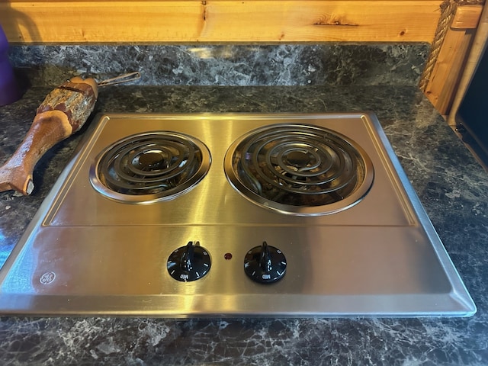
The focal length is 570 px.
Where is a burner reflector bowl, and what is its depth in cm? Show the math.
Position in the image: (299, 169)
Edge pixels: (224, 162), (372, 177)
Size in pixels = √((372 − 224)² + (177 − 162)²) = 149 px
True size ≈ 23.7 cm
Distance from the camera = focal length × true size ÷ size in pixels = 570 × 23.7 ÷ 149 = 90.7 cm
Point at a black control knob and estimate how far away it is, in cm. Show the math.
Position in the image: (264, 264)
Edge pixels: (244, 261), (286, 266)
Size in pixels = √((286 − 244)² + (266 − 261)²) = 42 px
True size ≈ 5.6 cm
Distance from the camera = focal length × true size ÷ size in pixels = 570 × 5.6 ÷ 42 = 76.0 cm
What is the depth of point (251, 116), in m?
1.04
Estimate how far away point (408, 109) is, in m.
1.08
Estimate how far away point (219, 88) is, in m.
1.14
